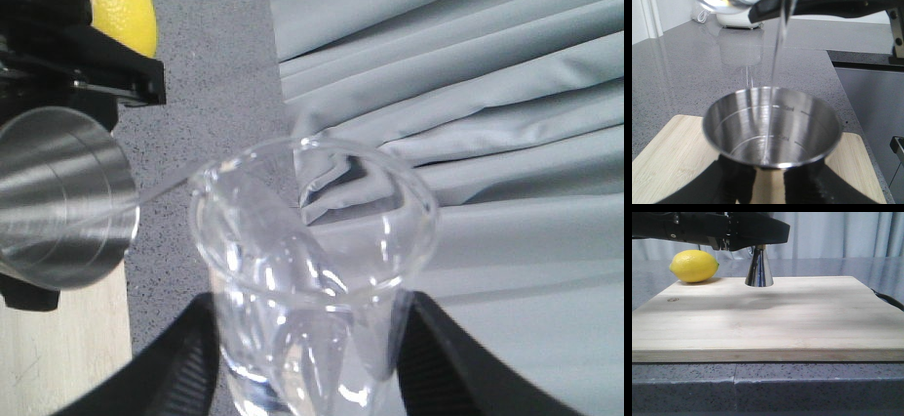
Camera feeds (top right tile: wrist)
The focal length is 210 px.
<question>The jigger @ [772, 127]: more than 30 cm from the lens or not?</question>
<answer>No.</answer>
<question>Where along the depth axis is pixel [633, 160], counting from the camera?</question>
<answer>26.7 cm.</answer>
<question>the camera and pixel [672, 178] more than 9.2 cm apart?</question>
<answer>Yes.</answer>
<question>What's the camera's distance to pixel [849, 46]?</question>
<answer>76.6 cm.</answer>
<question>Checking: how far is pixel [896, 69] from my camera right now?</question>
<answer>75.0 cm.</answer>
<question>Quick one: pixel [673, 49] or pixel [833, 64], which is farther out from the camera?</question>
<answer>Pixel [833, 64].</answer>
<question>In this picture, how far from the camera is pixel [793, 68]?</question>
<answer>56.1 cm.</answer>
